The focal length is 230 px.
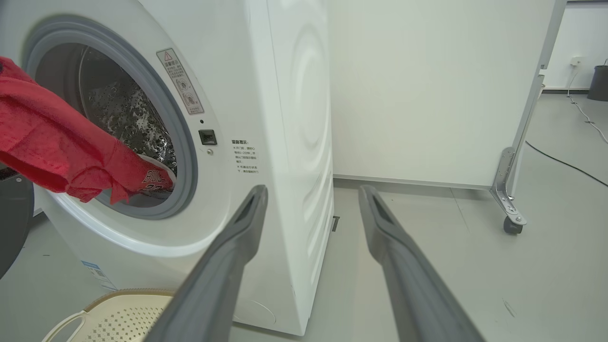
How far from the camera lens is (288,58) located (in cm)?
32.1

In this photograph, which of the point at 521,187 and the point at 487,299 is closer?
the point at 487,299

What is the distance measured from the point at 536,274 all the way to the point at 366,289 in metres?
0.45

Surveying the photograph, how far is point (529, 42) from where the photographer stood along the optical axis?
1.937 feet

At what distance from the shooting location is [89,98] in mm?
441

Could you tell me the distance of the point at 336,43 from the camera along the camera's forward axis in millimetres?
732

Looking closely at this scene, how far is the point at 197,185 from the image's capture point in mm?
365

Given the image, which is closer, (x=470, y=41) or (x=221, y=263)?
(x=221, y=263)

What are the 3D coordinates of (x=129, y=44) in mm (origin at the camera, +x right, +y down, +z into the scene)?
(-216, -181, 283)

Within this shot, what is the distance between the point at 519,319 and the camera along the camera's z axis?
496 mm

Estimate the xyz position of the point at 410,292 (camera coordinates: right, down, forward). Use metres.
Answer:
(0.029, 0.028, 0.062)

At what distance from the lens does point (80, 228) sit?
1.607 ft

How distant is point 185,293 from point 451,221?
36.23 inches

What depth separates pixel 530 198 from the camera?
2.805 feet

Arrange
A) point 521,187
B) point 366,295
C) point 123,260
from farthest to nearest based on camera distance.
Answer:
point 521,187 → point 366,295 → point 123,260

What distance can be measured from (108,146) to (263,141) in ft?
0.72

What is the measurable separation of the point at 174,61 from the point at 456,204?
0.96 meters

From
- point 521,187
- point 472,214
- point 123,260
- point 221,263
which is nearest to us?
point 221,263

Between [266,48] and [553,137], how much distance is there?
193.1cm

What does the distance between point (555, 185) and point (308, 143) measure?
1.13 m

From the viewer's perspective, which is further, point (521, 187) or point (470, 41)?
point (521, 187)

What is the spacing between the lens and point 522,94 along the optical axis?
655 millimetres

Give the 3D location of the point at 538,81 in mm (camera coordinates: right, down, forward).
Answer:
(671, -306, 626)
